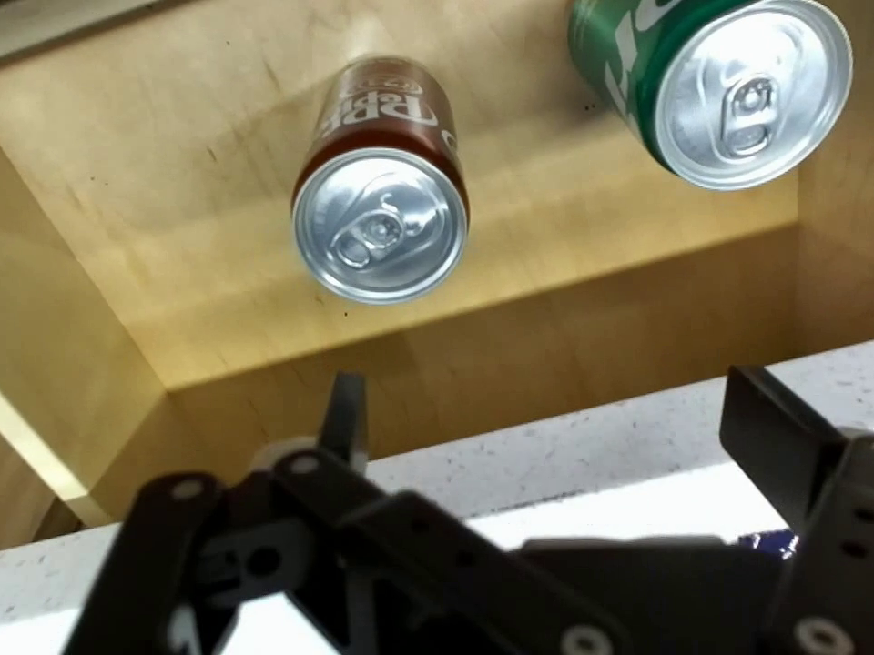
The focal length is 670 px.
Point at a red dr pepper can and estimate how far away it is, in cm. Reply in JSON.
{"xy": [380, 194], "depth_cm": 19.9}
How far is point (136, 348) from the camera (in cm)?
35.6
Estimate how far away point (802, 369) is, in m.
0.215
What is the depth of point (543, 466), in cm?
21.6
